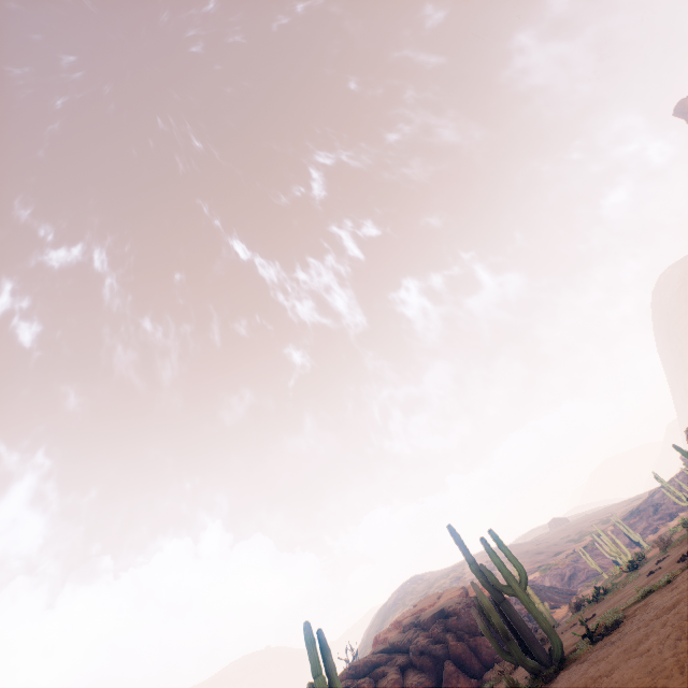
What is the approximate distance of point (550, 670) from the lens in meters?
7.98

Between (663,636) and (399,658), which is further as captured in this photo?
(399,658)

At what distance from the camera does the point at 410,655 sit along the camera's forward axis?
18234 mm

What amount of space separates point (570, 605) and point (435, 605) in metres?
7.67

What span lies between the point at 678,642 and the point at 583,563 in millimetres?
64359

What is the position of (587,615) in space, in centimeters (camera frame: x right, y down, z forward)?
(1001, 1116, 1414)

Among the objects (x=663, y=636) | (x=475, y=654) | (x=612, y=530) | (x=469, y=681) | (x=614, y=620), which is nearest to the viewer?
(x=663, y=636)

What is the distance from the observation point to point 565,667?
799 cm

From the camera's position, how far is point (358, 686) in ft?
57.8

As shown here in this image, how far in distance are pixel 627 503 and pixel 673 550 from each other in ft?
264

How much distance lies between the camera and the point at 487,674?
15.4 meters

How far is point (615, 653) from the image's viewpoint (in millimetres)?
6090

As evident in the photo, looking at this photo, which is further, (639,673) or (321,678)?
(321,678)

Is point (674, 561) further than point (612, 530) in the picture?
No

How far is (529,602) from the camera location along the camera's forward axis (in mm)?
9086

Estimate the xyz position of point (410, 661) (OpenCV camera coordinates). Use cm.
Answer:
(350, 1684, 1823)

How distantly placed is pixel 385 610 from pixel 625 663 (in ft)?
302

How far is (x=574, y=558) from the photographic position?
53688 millimetres

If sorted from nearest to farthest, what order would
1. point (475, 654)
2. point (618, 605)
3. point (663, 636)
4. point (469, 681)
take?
point (663, 636) → point (618, 605) → point (469, 681) → point (475, 654)

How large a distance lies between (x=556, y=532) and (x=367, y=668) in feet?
260

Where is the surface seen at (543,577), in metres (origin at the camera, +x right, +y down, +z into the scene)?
(30.94, 36.28, 53.38)

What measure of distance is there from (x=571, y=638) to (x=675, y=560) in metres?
4.40

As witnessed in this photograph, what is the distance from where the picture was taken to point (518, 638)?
30.4 ft
